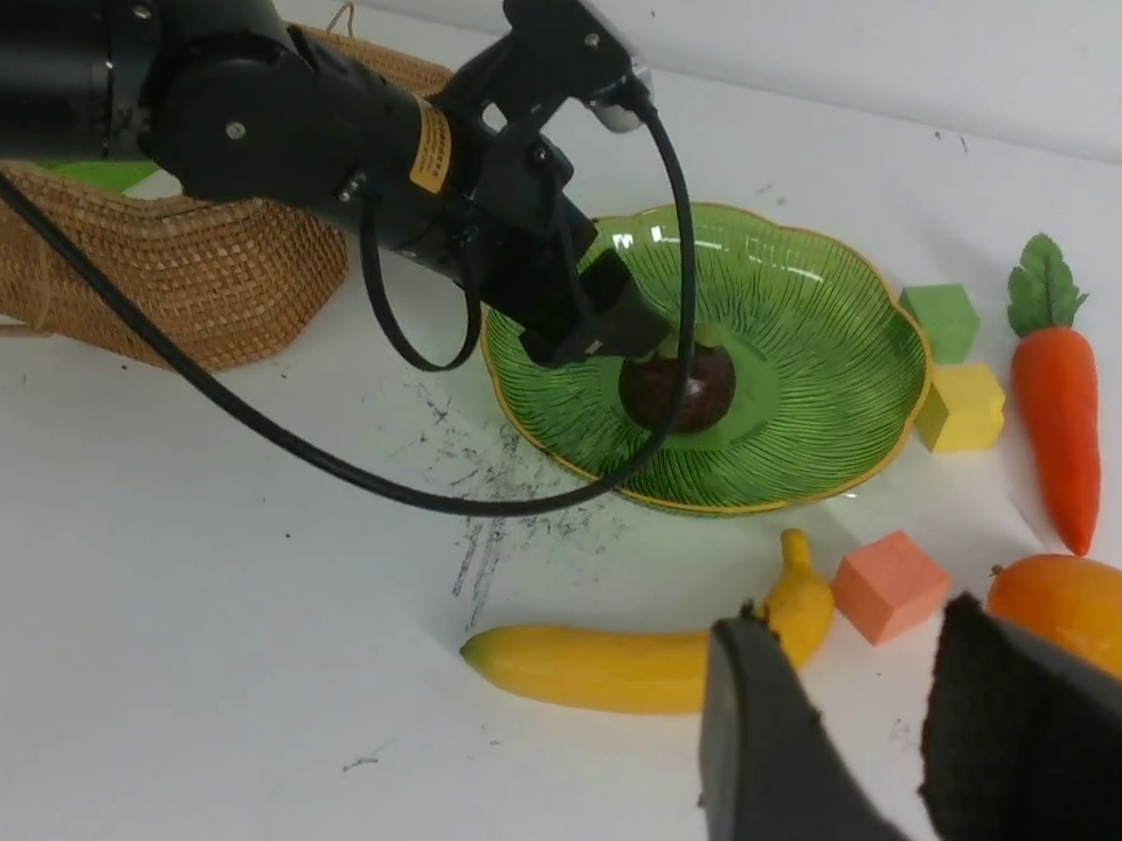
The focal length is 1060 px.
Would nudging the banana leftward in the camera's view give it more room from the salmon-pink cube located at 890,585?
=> yes
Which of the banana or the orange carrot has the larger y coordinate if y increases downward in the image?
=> the banana
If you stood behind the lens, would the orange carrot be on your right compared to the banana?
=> yes
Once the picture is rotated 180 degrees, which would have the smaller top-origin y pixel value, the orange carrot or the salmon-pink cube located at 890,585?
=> the salmon-pink cube
